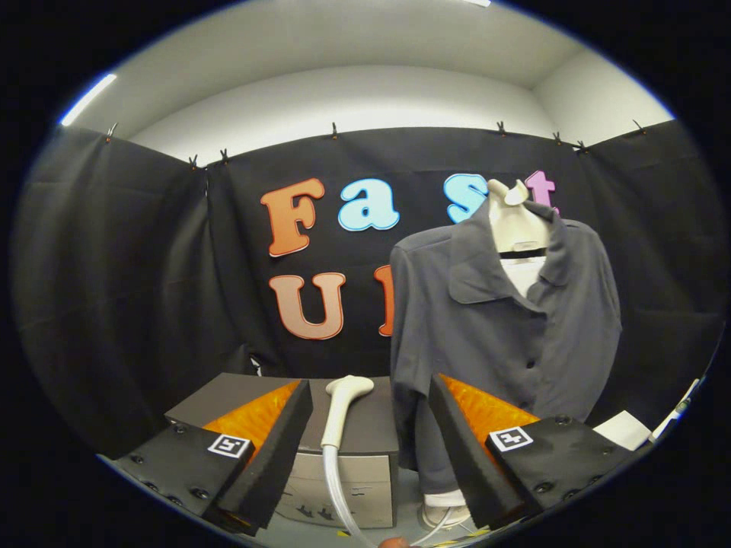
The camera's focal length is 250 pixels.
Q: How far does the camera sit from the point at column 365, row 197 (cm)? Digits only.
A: 103.2
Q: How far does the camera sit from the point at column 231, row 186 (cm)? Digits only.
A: 107.0
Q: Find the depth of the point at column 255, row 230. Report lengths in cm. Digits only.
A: 107.3
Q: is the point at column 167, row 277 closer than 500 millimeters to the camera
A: no
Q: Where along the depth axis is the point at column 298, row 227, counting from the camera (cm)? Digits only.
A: 106.4
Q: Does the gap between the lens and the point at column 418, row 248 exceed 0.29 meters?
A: yes
